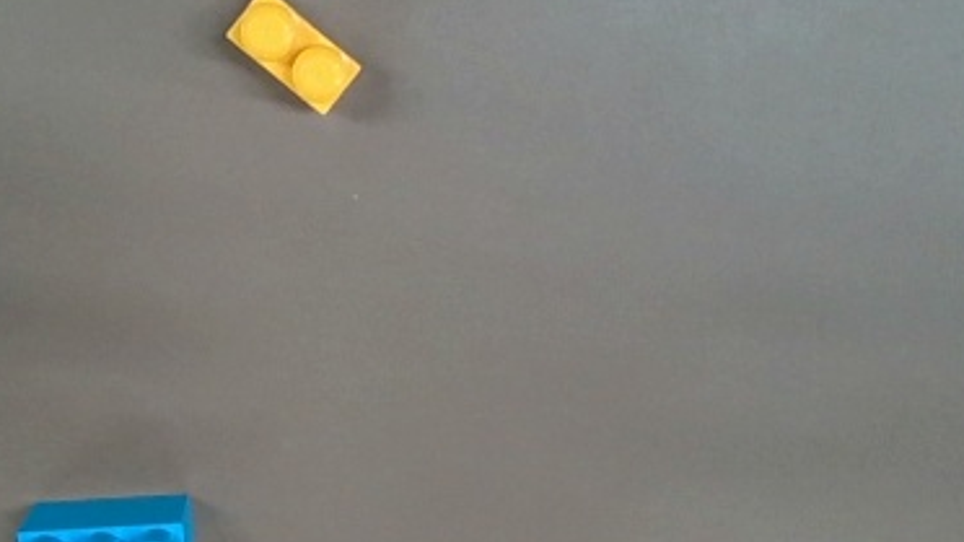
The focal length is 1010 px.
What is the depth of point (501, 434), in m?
0.610
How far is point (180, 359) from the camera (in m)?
0.586
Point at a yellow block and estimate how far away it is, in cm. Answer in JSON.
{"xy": [291, 47], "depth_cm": 49.7}
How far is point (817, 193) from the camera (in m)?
0.571
